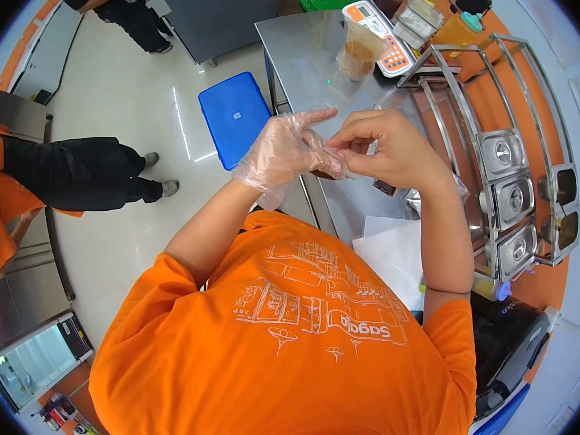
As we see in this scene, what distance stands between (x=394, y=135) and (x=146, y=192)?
1.491 metres

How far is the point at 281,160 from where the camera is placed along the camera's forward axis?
26.0cm

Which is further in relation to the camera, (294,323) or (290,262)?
(290,262)

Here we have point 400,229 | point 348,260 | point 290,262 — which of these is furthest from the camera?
point 400,229

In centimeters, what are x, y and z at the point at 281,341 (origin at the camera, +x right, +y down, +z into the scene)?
(-0.8, 11.9, 18.9)

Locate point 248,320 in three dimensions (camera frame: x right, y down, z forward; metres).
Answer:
(-0.040, 0.099, 0.196)

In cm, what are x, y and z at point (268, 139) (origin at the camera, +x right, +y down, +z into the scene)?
(-2.6, -9.3, 25.4)

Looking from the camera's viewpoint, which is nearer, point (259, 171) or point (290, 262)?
point (259, 171)

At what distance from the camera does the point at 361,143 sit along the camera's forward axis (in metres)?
0.265

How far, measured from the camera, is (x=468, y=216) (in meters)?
0.554

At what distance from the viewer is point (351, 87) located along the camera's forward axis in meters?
0.578

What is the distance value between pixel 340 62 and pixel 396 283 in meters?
0.643

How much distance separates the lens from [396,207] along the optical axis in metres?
0.672

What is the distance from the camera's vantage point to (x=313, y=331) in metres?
0.222

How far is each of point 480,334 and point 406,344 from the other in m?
0.508

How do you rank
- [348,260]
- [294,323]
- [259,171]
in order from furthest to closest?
[348,260], [259,171], [294,323]

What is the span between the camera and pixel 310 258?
353 millimetres

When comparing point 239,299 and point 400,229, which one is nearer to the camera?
point 239,299

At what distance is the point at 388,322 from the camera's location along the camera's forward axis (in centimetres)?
25.6

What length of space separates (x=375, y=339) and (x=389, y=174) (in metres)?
0.194

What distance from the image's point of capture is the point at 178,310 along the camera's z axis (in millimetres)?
187

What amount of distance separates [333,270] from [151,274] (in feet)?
0.899

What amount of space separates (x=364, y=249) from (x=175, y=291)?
471 millimetres
